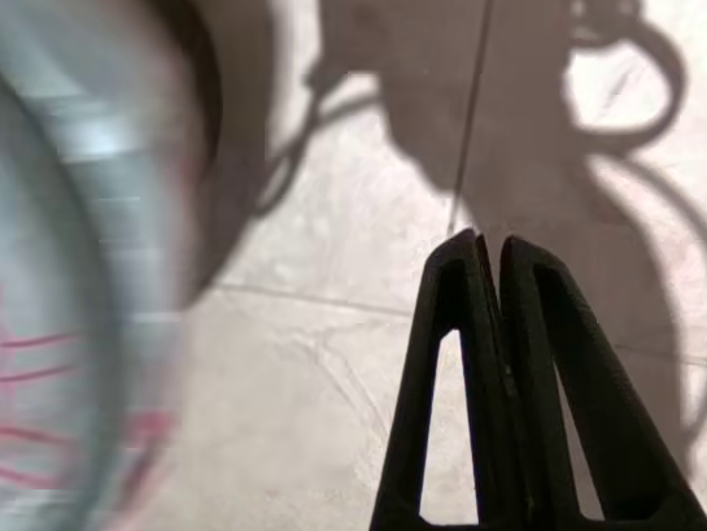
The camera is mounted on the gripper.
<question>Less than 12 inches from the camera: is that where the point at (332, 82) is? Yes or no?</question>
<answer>no</answer>
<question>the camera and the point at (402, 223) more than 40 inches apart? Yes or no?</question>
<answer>no</answer>
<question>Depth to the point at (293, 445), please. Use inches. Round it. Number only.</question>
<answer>21</answer>
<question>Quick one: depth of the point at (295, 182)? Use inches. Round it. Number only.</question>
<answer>19</answer>
